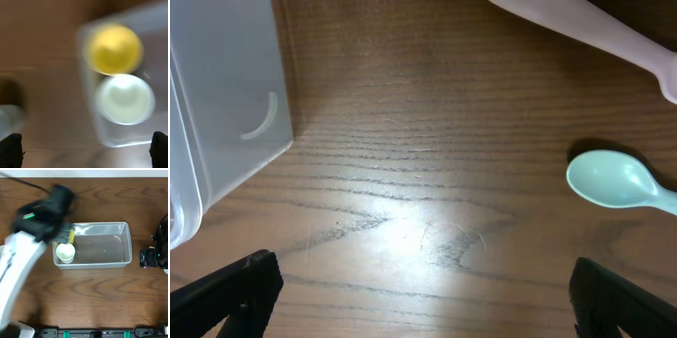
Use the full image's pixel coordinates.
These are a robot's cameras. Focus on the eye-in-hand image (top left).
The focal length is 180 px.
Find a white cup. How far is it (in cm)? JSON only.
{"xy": [125, 99], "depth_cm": 27.7}
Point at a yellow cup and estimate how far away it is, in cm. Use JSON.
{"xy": [114, 48], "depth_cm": 29.2}
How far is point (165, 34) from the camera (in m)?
0.346
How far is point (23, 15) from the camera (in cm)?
40.5
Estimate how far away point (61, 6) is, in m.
0.388
